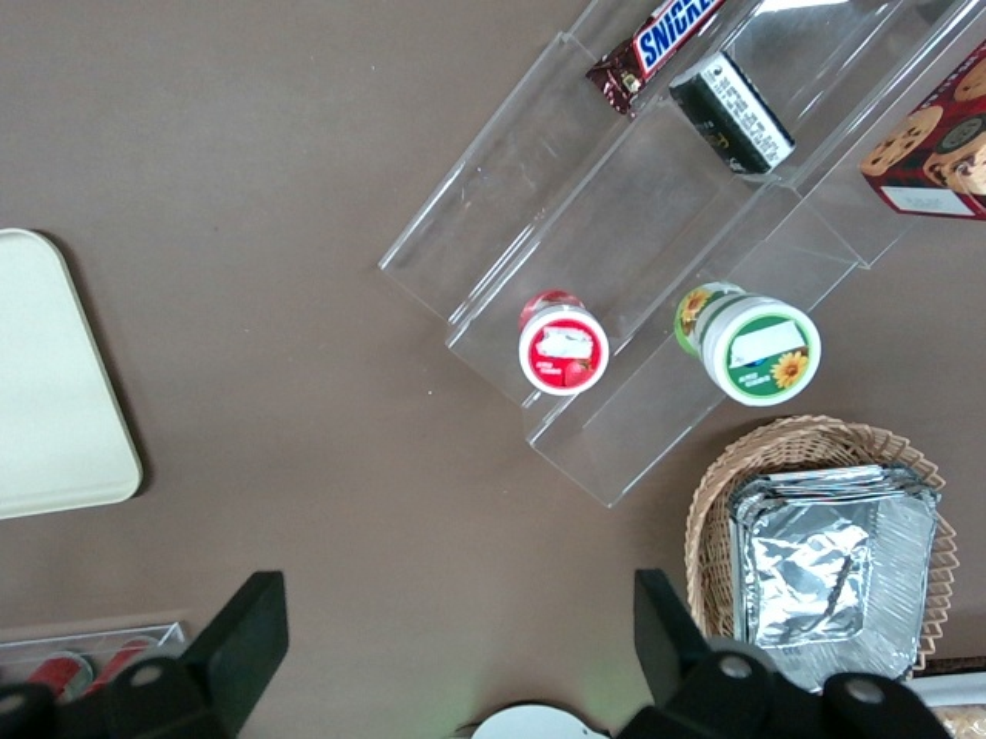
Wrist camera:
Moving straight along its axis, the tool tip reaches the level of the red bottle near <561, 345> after 21.6 centimetres.
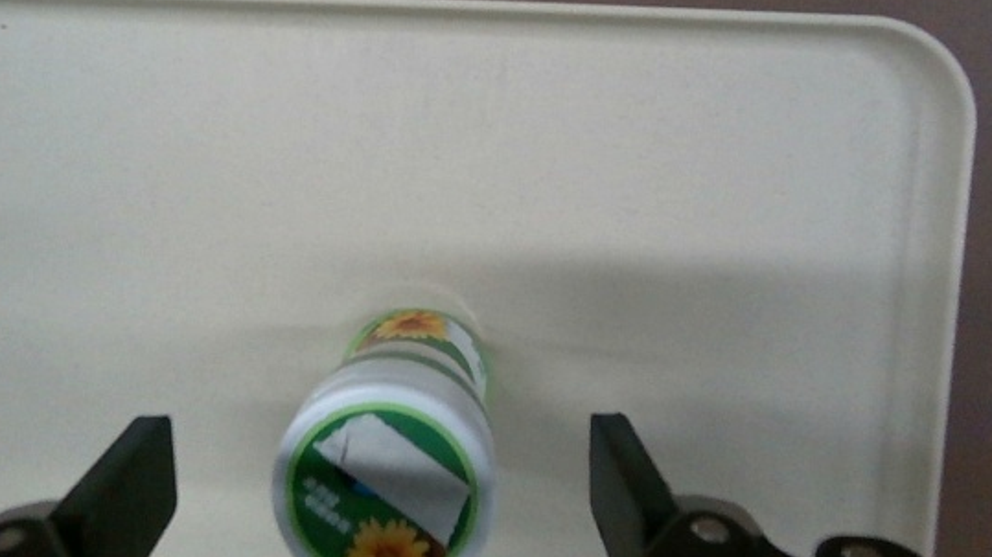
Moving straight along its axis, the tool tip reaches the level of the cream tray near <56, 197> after 10.7 centimetres.
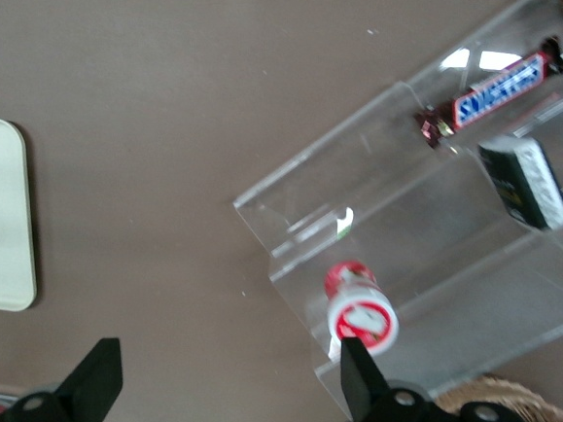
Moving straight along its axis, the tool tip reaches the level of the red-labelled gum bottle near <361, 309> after 14.2 centimetres.
